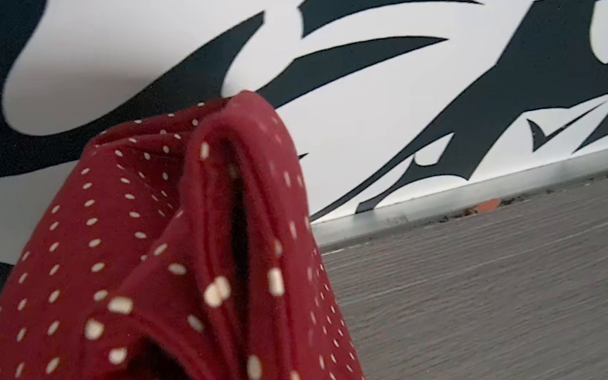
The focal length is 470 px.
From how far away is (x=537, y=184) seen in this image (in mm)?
495

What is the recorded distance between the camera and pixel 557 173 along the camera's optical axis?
1.664 ft

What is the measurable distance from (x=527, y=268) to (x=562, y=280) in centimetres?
3.0

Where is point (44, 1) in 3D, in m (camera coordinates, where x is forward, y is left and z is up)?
(0.190, 0.108, 0.073)

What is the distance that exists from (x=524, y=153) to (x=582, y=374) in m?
0.193

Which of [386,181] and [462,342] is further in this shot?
[386,181]

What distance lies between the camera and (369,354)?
36.1 centimetres

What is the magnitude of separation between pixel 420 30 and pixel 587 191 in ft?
0.938

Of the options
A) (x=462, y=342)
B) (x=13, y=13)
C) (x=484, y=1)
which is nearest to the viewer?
(x=13, y=13)

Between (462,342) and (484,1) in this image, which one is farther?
(462,342)

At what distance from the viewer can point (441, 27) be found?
1.012 feet

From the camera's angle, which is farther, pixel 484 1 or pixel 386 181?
pixel 386 181

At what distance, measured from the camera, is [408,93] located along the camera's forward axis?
0.346 m

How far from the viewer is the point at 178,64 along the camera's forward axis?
24.6 centimetres

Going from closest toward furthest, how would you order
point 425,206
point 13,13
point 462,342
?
point 13,13
point 462,342
point 425,206

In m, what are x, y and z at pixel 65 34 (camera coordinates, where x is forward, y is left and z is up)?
(0.205, 0.107, 0.064)

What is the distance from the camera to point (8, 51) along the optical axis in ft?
0.655

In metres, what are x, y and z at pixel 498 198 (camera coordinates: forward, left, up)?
(0.479, -0.181, -0.011)

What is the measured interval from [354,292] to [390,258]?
0.148 feet

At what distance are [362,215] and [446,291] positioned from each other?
9.7cm

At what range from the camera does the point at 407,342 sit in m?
0.374

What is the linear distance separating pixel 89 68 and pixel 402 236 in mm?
288

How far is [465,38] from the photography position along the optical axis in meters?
0.325
